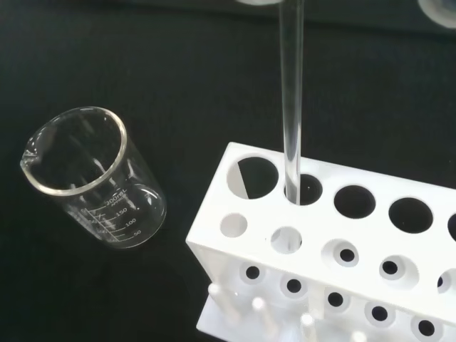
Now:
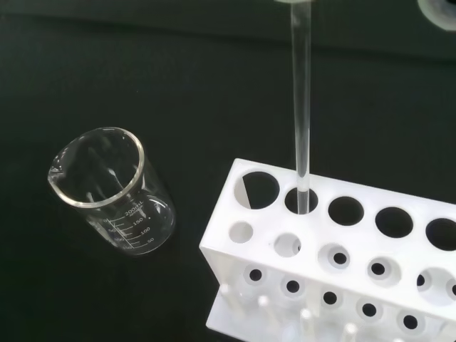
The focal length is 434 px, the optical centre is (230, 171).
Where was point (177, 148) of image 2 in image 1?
[171, 133]
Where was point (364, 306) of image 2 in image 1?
[374, 308]
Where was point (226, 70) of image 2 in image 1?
[225, 49]
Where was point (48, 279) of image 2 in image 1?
[26, 274]
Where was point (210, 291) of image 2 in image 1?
[201, 289]
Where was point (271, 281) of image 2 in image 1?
[270, 280]
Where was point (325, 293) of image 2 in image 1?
[330, 294]
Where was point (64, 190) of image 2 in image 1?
[38, 177]
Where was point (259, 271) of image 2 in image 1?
[257, 269]
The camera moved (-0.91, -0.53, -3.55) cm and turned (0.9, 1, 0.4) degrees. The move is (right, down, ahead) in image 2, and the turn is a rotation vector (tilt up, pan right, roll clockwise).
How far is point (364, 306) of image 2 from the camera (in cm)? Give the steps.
In image 1: (374, 308)
Lens distortion: small
With the camera's turn undone = (374, 308) rotated by (-0.9, -1, -0.4) degrees = (367, 314)
Disparity in y = 314 − 306 = 8 px, too small to triangulate
Estimated depth ≈ 32.5 cm
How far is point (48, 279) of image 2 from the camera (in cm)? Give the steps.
In image 1: (26, 274)
Lens distortion: small
With the camera's turn undone = (26, 274) rotated by (-0.9, -1, -0.4) degrees = (17, 284)
Disparity in x = 17 − 48 = -31 px
Pixels from centre = 17 − 230 = -213 px
Depth = (focal length × move right − pixels from centre × move ahead) ÷ disparity = (434 × (-0.91) − (-213) × (-3.55)) ÷ (-31) = (-394.94 − 756.15) ÷ (-31) = -1151.09 ÷ (-31) = 37.1 cm
